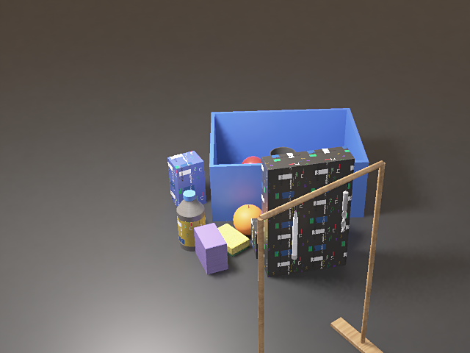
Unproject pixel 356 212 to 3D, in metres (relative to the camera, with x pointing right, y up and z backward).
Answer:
(0.320, -0.096, -1.728)

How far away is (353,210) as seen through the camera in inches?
67.88

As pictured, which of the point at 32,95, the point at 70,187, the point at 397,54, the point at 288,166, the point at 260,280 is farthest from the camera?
the point at 397,54

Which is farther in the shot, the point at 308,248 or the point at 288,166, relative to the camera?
the point at 308,248

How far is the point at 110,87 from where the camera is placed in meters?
2.46

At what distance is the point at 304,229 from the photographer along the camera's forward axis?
4.884 feet

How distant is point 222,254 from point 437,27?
1.85 metres

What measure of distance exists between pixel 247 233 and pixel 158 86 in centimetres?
99.2

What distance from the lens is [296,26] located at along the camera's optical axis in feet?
9.74

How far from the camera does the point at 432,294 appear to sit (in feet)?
4.86

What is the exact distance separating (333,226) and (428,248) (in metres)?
0.28

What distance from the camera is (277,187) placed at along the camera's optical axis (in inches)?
55.62

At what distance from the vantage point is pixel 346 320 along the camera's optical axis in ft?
4.67

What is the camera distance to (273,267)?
5.022 ft

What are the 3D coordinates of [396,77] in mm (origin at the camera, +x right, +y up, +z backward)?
(607, 372, -2472)

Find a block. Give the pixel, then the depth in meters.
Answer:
(211, 248), 1.521 meters

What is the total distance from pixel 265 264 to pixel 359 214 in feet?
1.09

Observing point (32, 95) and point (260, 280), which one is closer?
point (260, 280)

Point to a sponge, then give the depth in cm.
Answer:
(233,240), 162.1 cm
